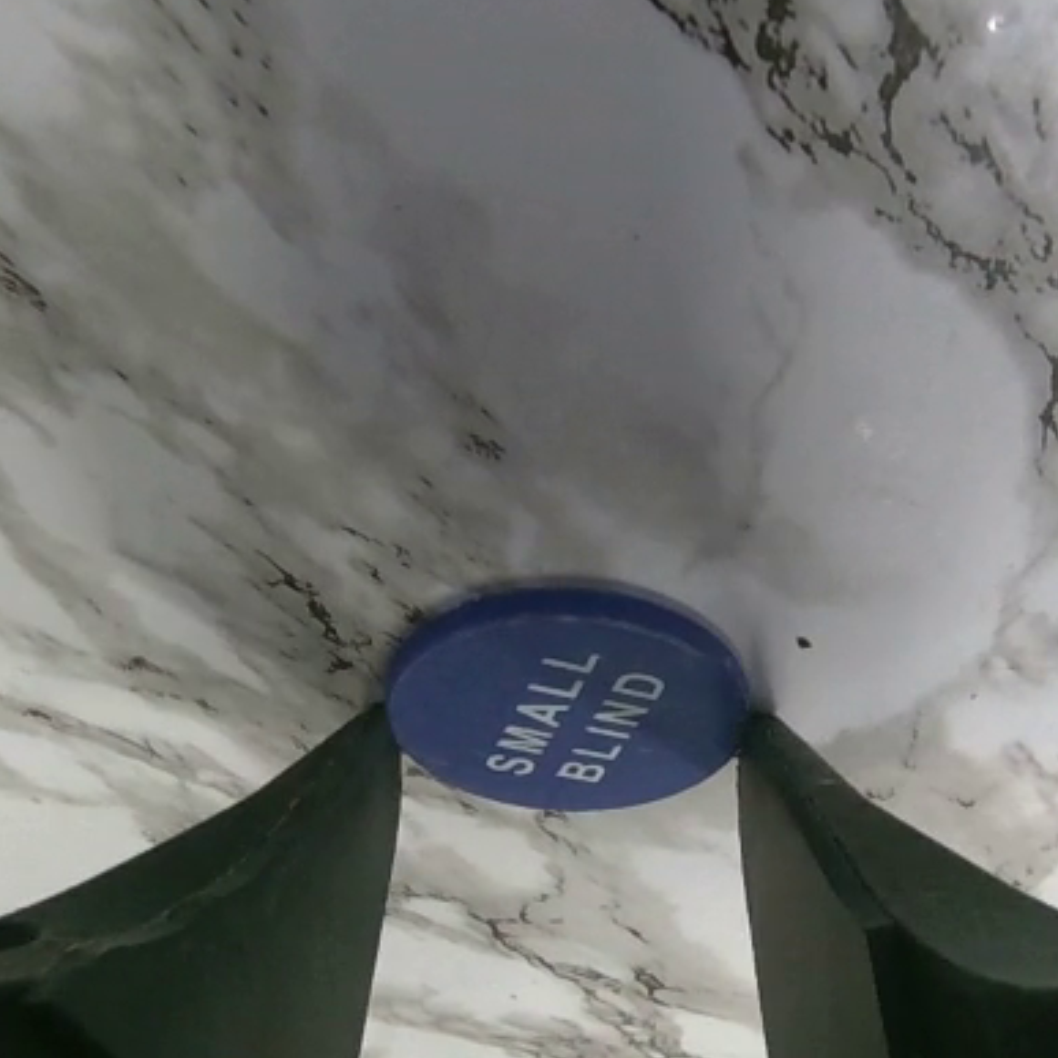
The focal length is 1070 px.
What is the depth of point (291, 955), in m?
0.12
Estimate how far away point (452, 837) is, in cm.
17.6
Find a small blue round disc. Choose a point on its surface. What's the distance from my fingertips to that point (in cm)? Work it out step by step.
Where the fingertips would meet: pixel (570, 739), depth ~ 14.9 cm
Small blue round disc: pixel (539, 698), depth ~ 13.7 cm
Ahead = object depth - fingertip depth = 13.7 - 14.9 = -1.2 cm
Right of the fingertips ~ -0.3 cm
Down from the fingertips ~ -0.7 cm
Distance = sqrt(ahead**2 + right**2 + down**2) = sqrt((-1.2)**2 + (-0.3)**2 + (-0.7)**2) = 1.4 cm
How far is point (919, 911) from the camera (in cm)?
8.4
